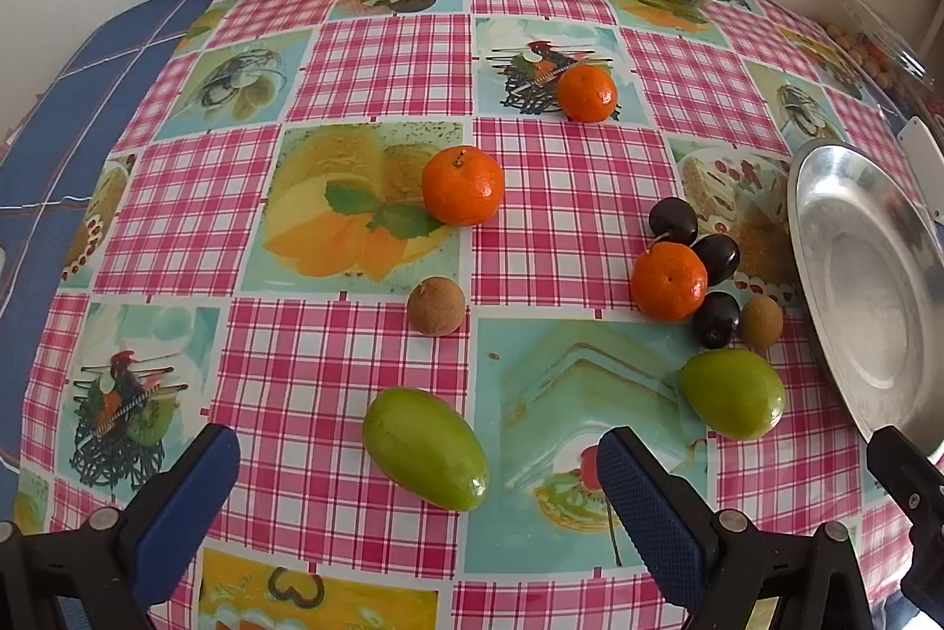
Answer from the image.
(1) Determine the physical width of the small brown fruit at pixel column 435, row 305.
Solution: 0.025 m
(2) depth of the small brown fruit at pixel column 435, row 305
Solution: 0.177 m
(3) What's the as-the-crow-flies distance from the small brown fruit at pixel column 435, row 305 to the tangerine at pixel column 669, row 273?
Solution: 0.104 m
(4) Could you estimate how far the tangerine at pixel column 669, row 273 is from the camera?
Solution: 0.163 m
